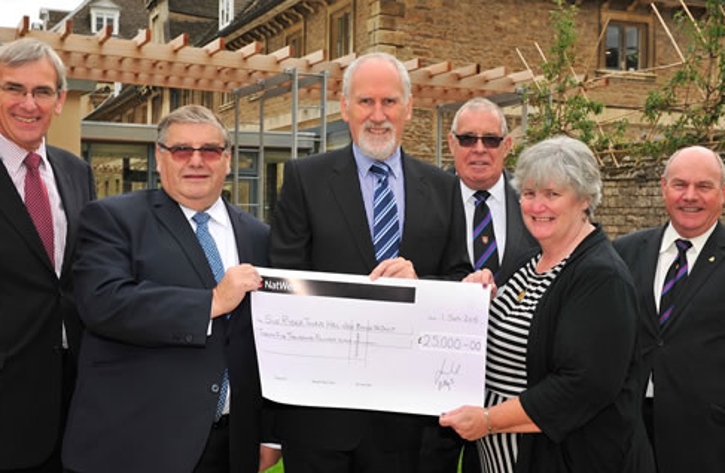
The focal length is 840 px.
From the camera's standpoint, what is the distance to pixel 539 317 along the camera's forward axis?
9.49 ft

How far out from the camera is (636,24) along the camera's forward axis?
21780 millimetres

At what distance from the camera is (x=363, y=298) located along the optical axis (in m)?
3.00

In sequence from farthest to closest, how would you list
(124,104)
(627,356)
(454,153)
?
(124,104) → (454,153) → (627,356)

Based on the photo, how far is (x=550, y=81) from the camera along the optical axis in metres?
15.2

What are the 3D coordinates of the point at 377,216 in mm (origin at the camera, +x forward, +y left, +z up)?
(3242, -57, 78)

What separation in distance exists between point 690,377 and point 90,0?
42.5m

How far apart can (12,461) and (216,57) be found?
10.1m

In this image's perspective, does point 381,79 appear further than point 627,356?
Yes

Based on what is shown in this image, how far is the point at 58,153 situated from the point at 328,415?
1632 mm

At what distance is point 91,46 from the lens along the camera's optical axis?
464 inches

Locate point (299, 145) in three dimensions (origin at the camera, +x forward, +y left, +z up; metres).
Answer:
(20.53, 1.54, 2.25)

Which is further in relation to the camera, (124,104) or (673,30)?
(124,104)

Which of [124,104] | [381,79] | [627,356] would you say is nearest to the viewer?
[627,356]

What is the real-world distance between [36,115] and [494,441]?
2.17 metres

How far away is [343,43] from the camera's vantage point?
67.7 ft

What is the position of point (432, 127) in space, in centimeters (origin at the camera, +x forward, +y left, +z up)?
(1922, -160, 251)

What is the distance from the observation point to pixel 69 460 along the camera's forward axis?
9.51 ft

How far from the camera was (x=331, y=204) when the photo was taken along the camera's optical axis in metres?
3.16

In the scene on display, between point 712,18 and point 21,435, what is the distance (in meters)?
12.6

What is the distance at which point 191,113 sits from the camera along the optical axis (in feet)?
9.92

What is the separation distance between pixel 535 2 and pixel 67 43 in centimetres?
1238

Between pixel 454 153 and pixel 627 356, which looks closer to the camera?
pixel 627 356
